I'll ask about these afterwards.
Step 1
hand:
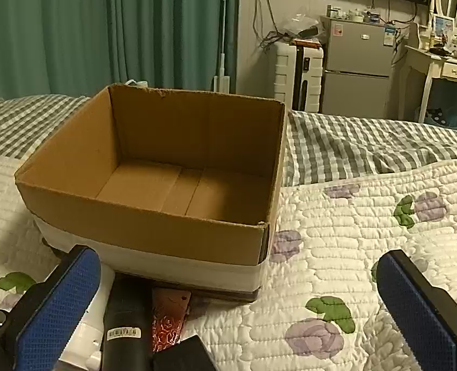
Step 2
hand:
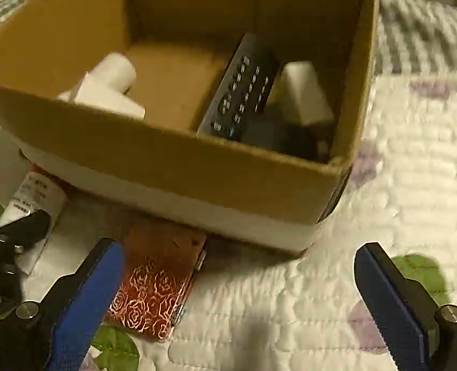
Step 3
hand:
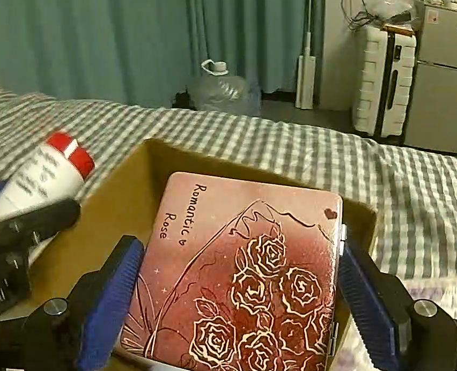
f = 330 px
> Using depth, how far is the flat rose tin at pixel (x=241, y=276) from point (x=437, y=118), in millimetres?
~1779 millimeters
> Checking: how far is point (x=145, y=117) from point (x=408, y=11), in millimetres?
~1419 millimeters
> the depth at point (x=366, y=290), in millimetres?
~85 millimeters
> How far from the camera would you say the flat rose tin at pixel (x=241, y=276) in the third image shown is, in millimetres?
~104 millimeters
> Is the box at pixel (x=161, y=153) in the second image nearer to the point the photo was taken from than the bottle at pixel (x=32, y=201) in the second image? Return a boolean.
true
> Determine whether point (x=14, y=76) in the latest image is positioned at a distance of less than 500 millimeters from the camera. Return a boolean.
false
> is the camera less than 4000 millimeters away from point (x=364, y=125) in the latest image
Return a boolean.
true
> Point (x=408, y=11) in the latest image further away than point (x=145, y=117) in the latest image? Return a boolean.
true
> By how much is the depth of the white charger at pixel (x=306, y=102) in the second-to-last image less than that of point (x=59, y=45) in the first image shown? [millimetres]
1271 millimeters
